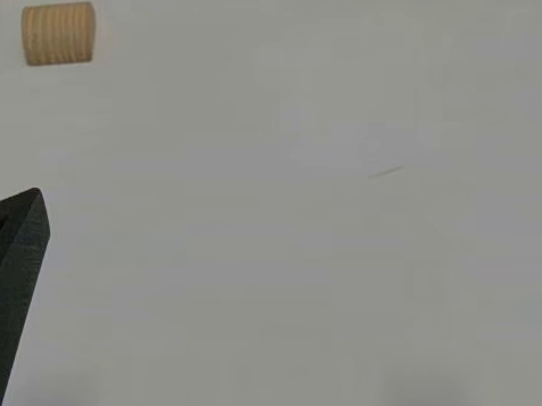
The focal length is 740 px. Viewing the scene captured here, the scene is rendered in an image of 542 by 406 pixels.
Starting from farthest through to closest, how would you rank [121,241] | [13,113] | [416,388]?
[13,113] → [121,241] → [416,388]

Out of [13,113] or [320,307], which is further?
[13,113]

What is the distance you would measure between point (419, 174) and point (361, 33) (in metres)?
0.098

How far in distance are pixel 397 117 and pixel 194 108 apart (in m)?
0.081

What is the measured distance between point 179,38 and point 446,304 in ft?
0.600

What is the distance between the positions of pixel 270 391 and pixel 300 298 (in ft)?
0.113

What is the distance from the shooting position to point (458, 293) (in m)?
0.227

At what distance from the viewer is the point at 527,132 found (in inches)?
11.22

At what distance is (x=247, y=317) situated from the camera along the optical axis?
0.220m

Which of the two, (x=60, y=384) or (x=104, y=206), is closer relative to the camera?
(x=60, y=384)

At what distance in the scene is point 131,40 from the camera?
33.8 centimetres

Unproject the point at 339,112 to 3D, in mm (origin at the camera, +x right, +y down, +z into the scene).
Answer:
(27, -36, 296)

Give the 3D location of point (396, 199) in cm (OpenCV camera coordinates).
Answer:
(4.4, -0.1, 25.9)

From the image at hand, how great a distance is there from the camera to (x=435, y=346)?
0.213m

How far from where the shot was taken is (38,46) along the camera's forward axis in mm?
319

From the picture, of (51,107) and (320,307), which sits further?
(51,107)

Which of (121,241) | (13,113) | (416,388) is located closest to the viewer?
(416,388)

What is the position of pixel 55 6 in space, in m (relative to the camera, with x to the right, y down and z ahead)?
(-0.097, -0.088, 0.333)

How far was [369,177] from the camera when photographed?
26.7 centimetres

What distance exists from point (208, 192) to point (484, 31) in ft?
0.524

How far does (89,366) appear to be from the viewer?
208mm

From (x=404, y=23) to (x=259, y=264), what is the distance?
0.162m

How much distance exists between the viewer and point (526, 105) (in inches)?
11.75
